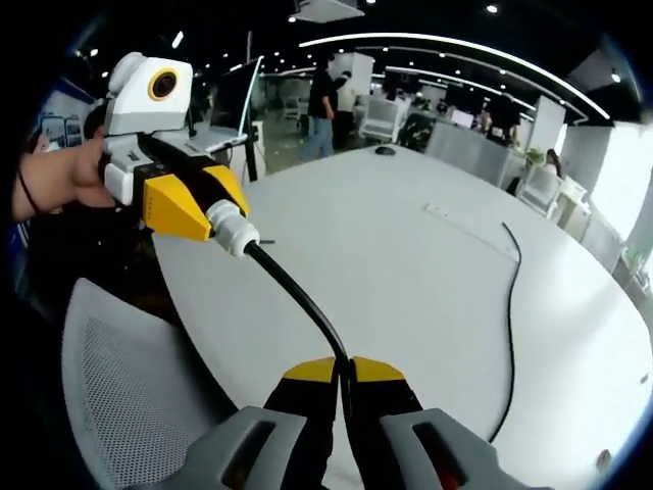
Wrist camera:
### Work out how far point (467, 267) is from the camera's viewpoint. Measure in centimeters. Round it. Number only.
38

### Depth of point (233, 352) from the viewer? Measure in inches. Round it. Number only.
9

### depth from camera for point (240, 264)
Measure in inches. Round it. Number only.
14

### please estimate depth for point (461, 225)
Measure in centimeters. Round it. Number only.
50

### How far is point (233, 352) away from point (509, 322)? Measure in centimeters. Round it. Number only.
44

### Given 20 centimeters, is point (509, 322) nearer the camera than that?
no

